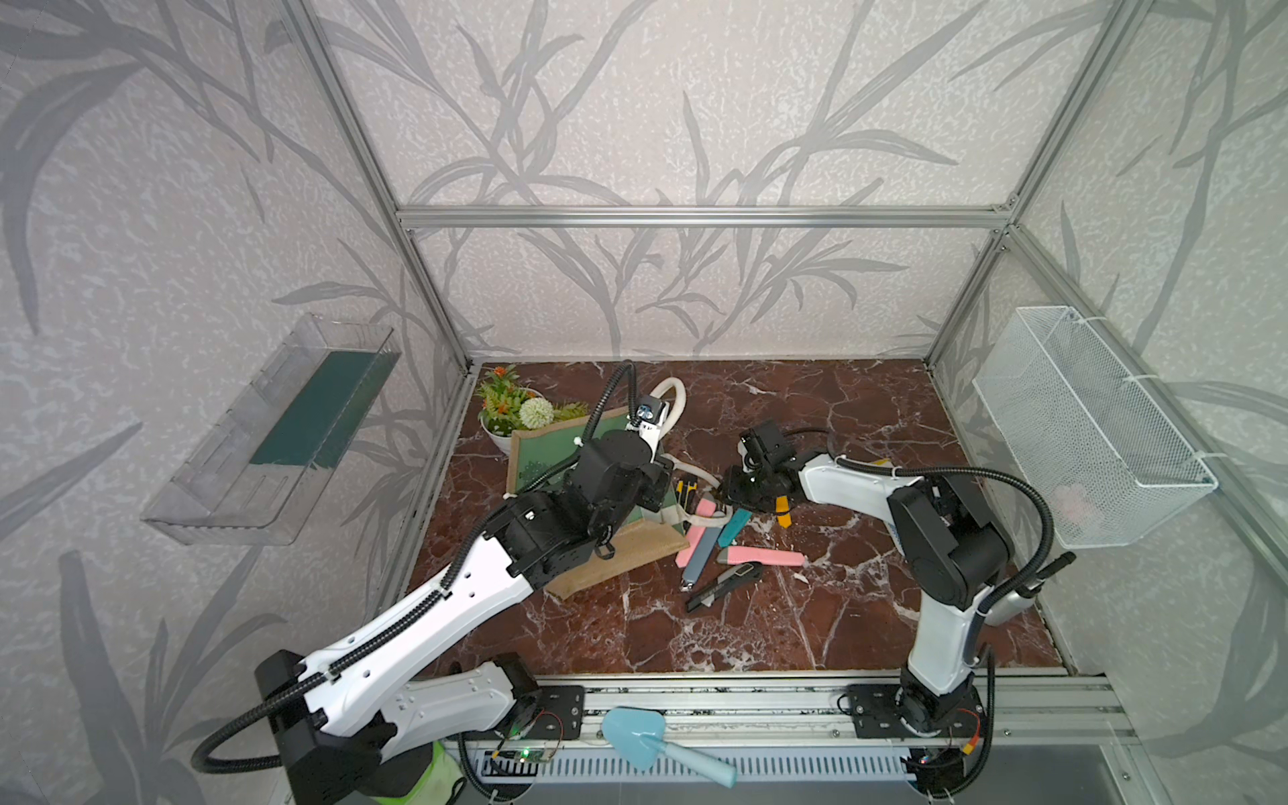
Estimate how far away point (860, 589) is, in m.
0.87
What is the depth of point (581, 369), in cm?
122.2
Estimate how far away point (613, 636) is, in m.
0.82
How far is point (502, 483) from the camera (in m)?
1.02
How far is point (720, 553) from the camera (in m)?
0.91
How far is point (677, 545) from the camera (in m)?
0.82
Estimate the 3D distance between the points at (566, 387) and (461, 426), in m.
0.25
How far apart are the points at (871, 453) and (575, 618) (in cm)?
68.0
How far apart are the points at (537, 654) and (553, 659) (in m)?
0.03
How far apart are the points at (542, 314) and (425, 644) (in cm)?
86.4
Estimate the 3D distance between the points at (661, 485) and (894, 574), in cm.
54.5
